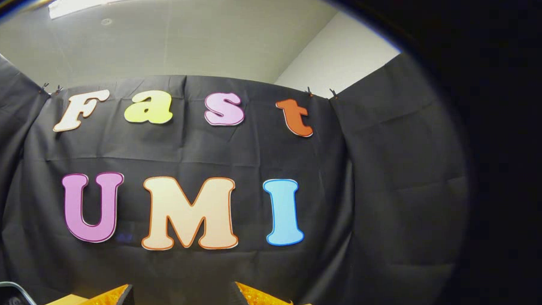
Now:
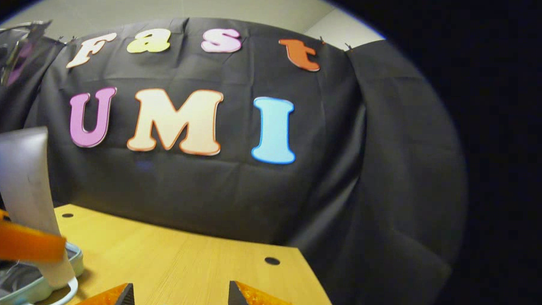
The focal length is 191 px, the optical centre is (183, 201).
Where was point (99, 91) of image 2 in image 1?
[100, 175]
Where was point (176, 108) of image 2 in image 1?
[191, 201]
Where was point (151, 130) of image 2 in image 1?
[167, 227]
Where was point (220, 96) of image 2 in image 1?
[231, 183]
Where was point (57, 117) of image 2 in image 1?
[47, 197]
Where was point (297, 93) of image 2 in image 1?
[299, 167]
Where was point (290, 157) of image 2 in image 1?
[300, 236]
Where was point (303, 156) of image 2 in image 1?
[309, 231]
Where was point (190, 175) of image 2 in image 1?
[212, 268]
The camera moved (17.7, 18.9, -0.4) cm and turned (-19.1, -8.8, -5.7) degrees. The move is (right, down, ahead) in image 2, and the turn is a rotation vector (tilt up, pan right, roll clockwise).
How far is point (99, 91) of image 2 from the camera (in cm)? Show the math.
Match in image 1: (100, 175)
Lens distortion: too large to triangulate
Depth ≈ 69.7 cm
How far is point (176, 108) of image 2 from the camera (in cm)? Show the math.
Match in image 1: (191, 201)
Lens distortion: too large to triangulate
Depth ≈ 69.1 cm
